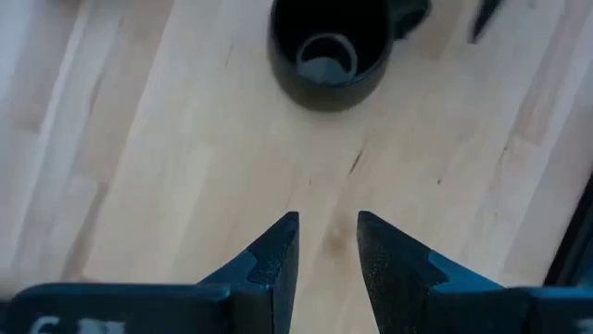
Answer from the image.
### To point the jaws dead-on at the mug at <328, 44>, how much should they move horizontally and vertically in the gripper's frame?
1.9 centimeters to the right, 7.1 centimeters up

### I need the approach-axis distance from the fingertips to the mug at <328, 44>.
23.3 centimeters

